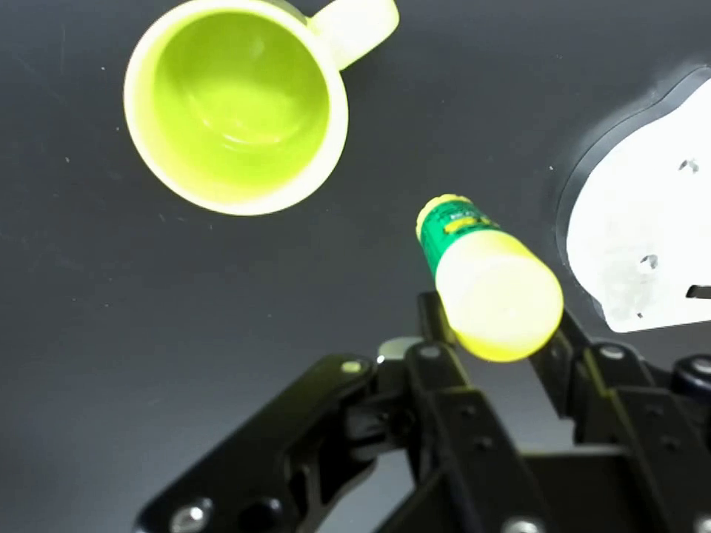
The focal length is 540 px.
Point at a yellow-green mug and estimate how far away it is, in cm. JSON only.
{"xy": [235, 111], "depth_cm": 30.4}
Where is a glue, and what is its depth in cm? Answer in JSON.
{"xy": [499, 292], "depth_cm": 14.5}
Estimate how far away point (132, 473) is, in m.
0.434
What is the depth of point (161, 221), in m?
0.335
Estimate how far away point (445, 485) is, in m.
0.086
